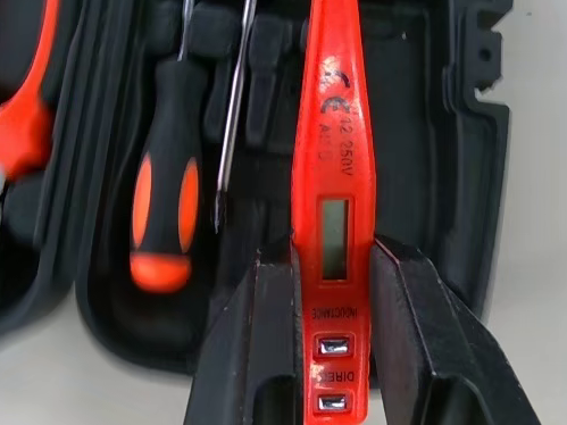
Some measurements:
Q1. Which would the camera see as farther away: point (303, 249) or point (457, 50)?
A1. point (457, 50)

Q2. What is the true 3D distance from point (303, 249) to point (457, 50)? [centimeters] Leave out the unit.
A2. 11.6

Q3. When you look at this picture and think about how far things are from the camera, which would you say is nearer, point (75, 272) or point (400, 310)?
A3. point (400, 310)

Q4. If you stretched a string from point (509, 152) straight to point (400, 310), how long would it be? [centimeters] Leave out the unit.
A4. 14.4

